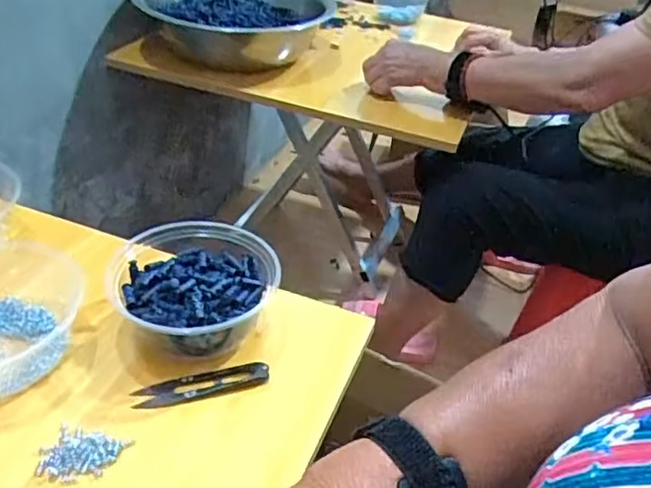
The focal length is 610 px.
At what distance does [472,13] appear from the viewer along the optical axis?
6.681 ft

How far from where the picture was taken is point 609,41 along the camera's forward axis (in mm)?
804

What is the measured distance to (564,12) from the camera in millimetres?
2517

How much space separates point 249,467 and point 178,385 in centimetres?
8.3

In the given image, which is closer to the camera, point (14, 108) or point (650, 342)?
point (650, 342)

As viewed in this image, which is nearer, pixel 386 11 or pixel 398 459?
pixel 398 459

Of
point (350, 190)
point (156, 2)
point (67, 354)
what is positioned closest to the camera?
point (67, 354)

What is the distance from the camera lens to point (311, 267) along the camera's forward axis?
149.7cm

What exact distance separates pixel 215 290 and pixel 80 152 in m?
0.695

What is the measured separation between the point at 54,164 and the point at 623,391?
947 mm

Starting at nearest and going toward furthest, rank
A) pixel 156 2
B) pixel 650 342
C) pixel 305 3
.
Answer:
pixel 650 342
pixel 156 2
pixel 305 3

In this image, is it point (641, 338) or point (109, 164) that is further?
point (109, 164)

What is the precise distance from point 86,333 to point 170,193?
0.806 metres

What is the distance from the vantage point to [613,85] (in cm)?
77.8

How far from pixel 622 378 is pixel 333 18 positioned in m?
0.975

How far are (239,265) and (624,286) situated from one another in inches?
11.77

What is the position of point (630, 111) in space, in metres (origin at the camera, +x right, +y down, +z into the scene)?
(0.417, -0.182, 0.832)

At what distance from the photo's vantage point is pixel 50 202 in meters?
1.031

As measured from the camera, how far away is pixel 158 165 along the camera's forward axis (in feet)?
4.060

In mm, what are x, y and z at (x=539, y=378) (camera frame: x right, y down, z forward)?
(113, 71, 322)

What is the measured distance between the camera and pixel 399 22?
1.255 metres

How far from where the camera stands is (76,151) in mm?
1049

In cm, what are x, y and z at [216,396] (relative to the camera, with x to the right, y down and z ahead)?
(-8.3, 11.6, 46.5)
